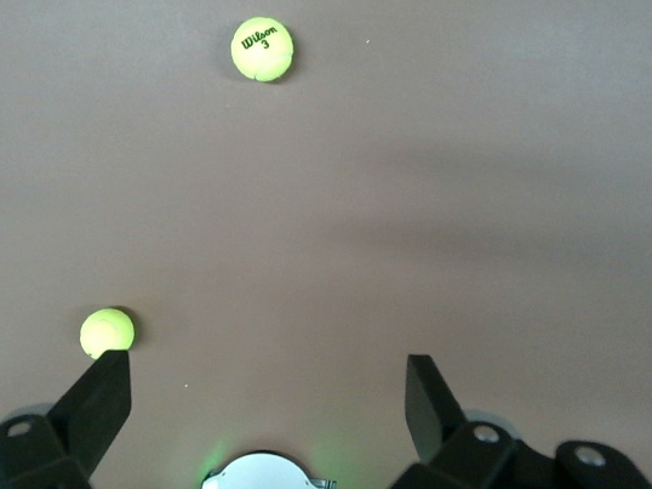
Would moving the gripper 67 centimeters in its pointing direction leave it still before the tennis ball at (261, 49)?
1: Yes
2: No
2: No
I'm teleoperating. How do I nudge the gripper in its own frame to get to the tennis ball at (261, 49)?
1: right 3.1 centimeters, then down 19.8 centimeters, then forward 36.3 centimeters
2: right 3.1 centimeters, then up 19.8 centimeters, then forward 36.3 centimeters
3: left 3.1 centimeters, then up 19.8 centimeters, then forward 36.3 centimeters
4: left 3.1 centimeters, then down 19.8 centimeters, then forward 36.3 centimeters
3: left 3.1 centimeters, then up 19.8 centimeters, then forward 36.3 centimeters
